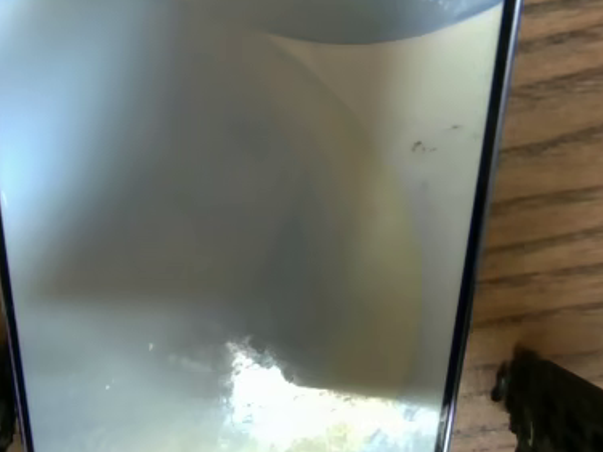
How much further along its pointing direction must the tool tip go to reach the level of the phone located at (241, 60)?
=> About 8 mm.
How far laterally do the gripper fingers have to travel to be aligned with the phone?
=> 3 mm to the left.
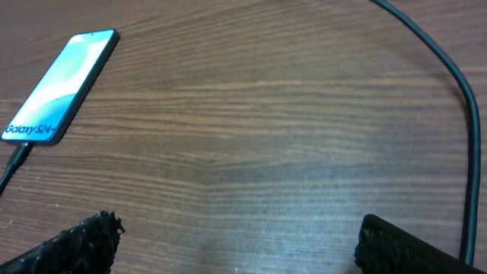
How much further along its pointing direction must the tool tip go to reach the level of the phone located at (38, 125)?
=> About 150 mm.
How far laterally do the gripper fingers have to travel to be aligned with the phone?
=> 201 mm to the left.
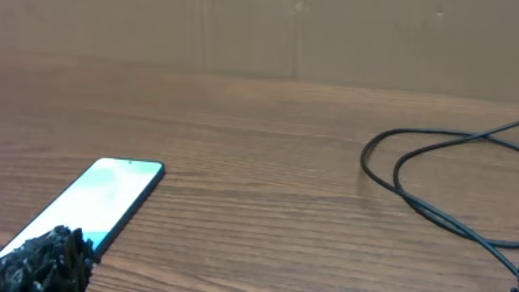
How much further along its pointing direction must the tool tip go to reach the level of the phone?
=> About 247 mm.
How far laterally do the gripper fingers have to travel to be aligned with the phone?
=> 185 mm to the left.
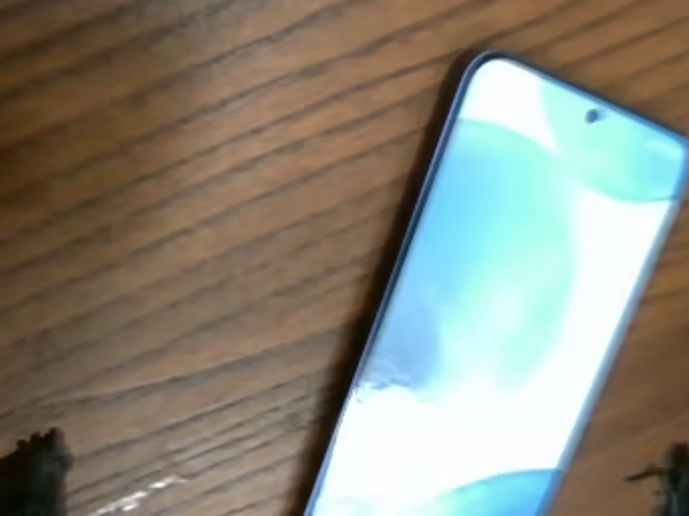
How much further along its pointing direction must the tool tip go to reach the level of the phone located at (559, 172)?
=> About 83 mm.
How far laterally do the gripper fingers have to travel to be aligned with the phone?
=> 47 mm to the right.
